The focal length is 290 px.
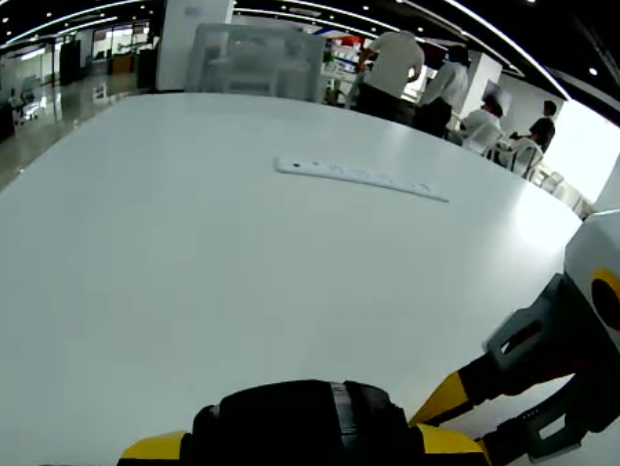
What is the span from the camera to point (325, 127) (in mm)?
594

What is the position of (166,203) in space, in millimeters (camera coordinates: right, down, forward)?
(-149, -35, 281)

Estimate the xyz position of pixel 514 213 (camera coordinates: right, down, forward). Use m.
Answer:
(0.423, -0.061, 0.507)

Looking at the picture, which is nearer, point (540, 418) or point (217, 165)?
point (540, 418)

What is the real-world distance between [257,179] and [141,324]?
22.5cm

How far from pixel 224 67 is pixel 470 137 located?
248.2cm

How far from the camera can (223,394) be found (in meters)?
0.14

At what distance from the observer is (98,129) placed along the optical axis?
0.46m

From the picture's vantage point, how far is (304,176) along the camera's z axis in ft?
1.25

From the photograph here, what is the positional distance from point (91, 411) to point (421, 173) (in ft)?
1.81

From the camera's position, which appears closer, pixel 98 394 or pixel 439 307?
pixel 98 394

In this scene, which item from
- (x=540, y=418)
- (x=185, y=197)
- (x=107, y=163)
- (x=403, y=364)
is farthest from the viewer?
(x=107, y=163)

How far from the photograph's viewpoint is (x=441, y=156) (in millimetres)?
657

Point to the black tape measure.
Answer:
(301, 454)

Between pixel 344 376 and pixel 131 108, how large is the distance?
0.75 metres

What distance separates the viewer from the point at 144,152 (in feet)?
1.24

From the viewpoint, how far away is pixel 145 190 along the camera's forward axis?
0.976ft

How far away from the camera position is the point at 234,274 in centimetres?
22.1
